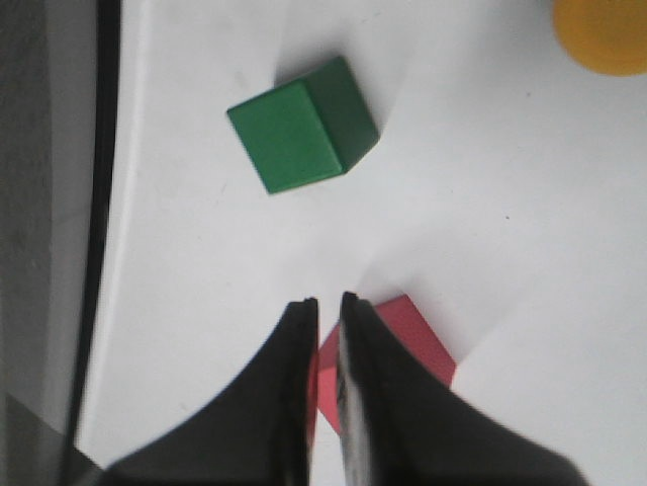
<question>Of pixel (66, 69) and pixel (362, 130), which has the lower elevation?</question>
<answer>Pixel (362, 130)</answer>
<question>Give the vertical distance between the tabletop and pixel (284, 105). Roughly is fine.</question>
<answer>0.05m</answer>
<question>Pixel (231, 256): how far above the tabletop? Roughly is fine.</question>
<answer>0.00m</answer>
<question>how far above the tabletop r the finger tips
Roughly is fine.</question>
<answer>0.15m</answer>
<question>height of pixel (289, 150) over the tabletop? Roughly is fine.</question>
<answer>0.05m</answer>
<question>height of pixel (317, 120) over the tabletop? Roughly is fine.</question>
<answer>0.05m</answer>
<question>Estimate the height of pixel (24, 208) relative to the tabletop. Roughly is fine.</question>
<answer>0.08m</answer>
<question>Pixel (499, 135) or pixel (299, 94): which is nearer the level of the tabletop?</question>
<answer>Pixel (499, 135)</answer>
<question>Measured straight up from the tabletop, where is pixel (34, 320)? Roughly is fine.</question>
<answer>0.07m</answer>
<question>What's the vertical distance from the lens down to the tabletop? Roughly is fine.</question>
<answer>0.23m</answer>
